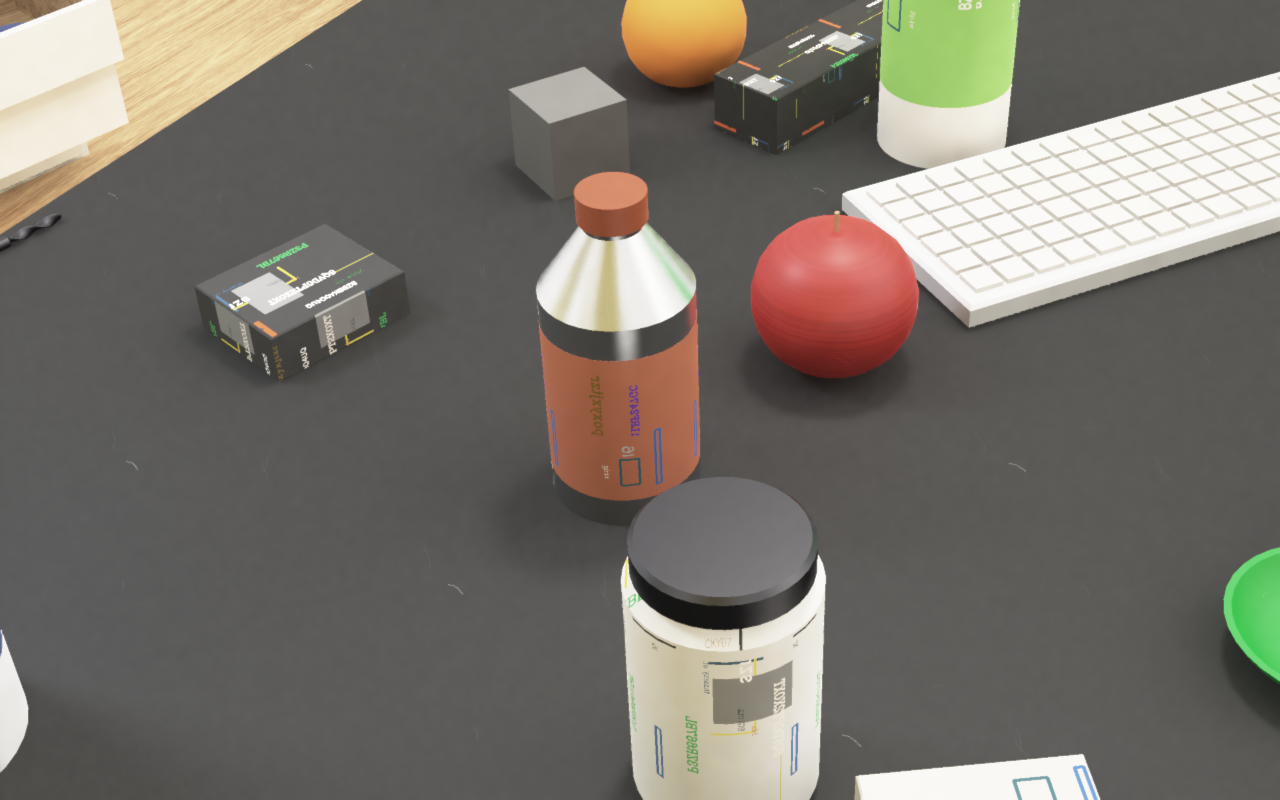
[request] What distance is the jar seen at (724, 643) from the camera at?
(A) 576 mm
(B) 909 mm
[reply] A
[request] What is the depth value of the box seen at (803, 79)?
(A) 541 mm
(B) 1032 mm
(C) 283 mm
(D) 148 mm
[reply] B
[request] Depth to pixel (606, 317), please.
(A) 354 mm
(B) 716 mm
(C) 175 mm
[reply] B
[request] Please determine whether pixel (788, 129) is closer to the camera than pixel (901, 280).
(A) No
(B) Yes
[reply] A
